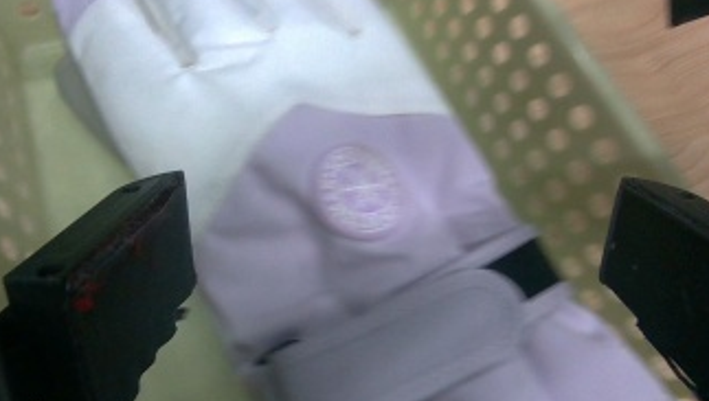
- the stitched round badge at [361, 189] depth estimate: 13.8 cm
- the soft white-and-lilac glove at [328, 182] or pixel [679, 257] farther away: The soft white-and-lilac glove at [328, 182]
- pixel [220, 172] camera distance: 13.7 cm
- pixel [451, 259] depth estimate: 14.1 cm
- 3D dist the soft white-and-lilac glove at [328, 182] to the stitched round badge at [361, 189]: 1.0 cm
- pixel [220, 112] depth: 14.1 cm
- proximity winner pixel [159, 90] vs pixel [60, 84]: Pixel [159, 90]
